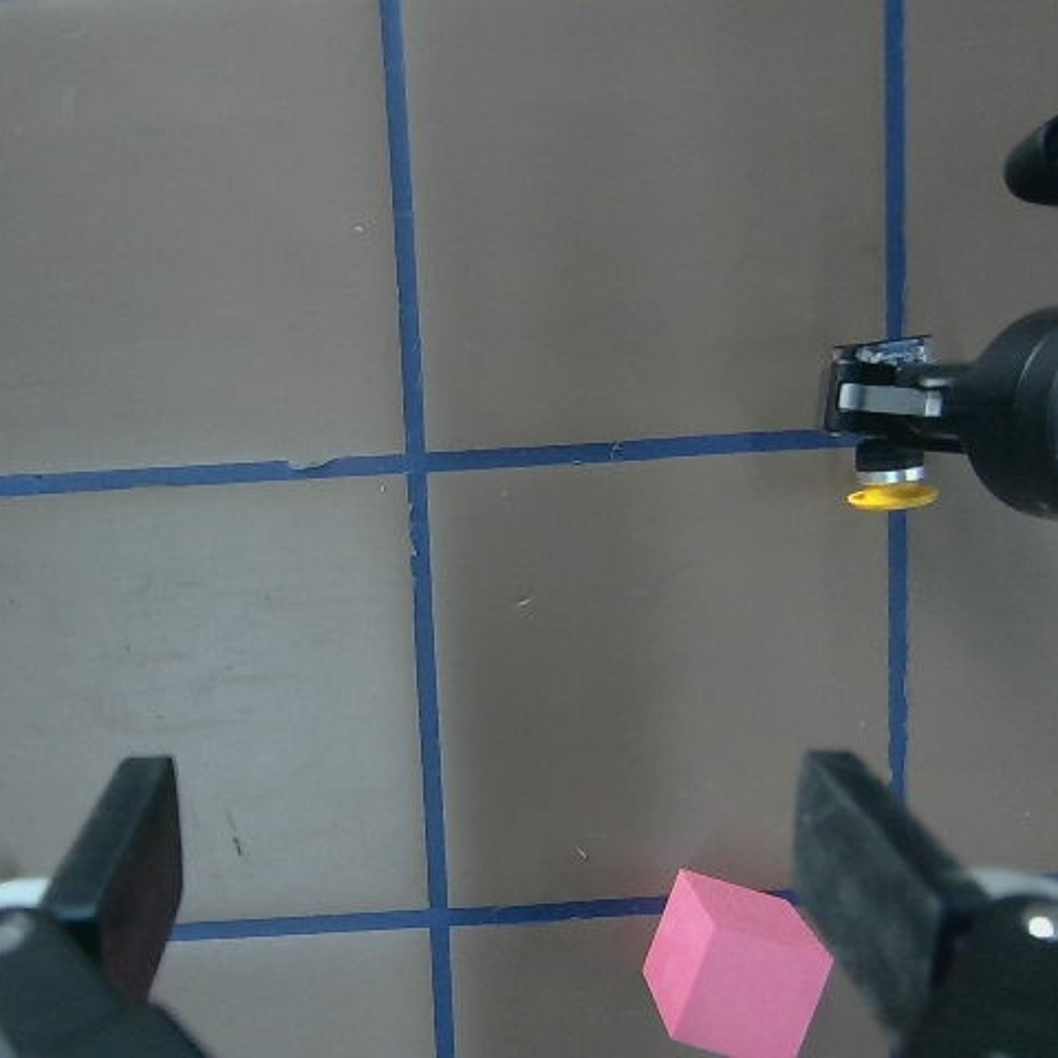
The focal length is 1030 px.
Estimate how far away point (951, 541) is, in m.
0.514
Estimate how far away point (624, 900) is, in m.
0.531
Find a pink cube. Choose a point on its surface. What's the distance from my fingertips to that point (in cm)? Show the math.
Where the fingertips would meet: at (486, 775), depth ~ 15.9 cm
Pink cube: at (735, 968), depth ~ 46.1 cm
Ahead = object depth - fingertip depth = 46.1 - 15.9 = 30.2 cm
Right of the fingertips ~ 13.3 cm
Down from the fingertips ~ 16.0 cm
Straight-line distance = sqrt(ahead**2 + right**2 + down**2) = sqrt(30.2**2 + 13.3**2 + 16.0**2) = 36.7 cm
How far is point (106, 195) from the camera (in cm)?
49.6
